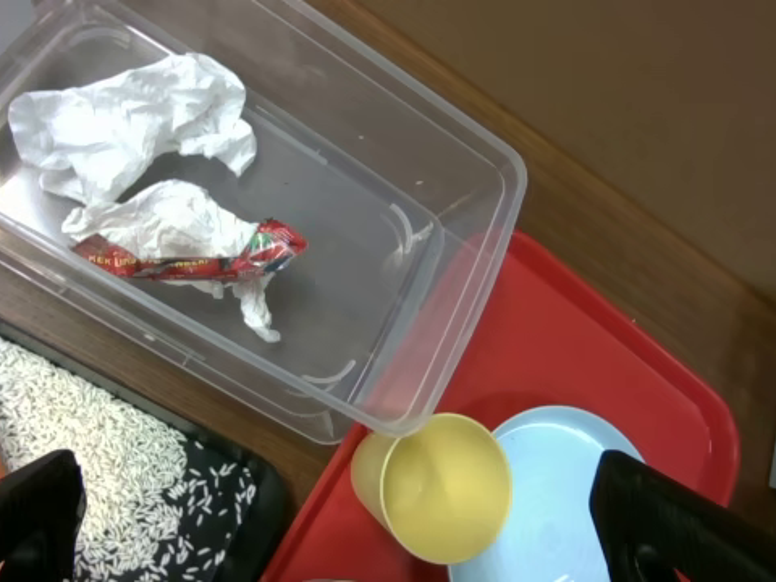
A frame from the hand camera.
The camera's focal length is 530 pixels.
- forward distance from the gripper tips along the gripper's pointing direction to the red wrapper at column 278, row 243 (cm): 21.4
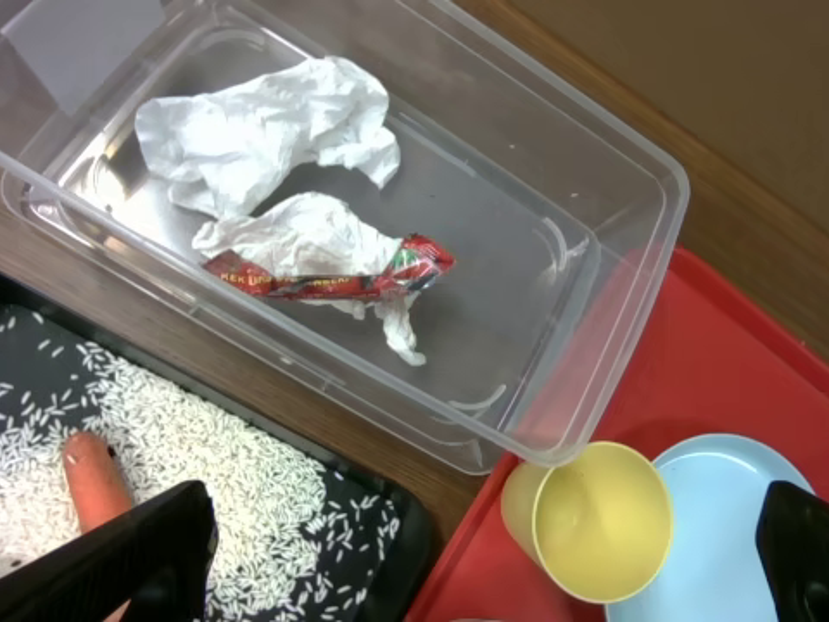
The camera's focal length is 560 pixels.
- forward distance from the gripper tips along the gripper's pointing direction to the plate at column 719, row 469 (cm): 23.6
